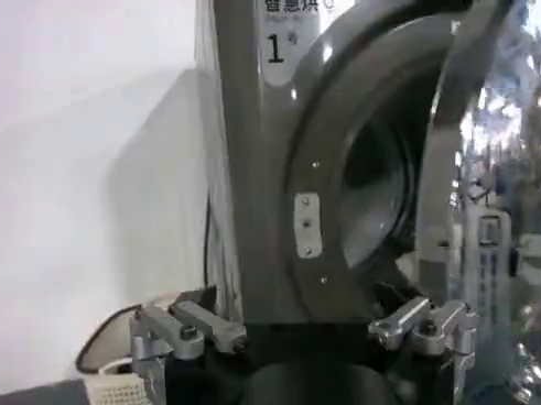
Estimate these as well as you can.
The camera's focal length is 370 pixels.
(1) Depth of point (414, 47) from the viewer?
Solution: 45.9 centimetres.
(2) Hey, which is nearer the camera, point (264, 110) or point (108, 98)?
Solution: Point (264, 110).
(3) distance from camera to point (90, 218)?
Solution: 113.3 centimetres.
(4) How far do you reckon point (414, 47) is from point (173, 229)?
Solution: 92.5 centimetres.
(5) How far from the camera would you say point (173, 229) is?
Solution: 118.5 centimetres.
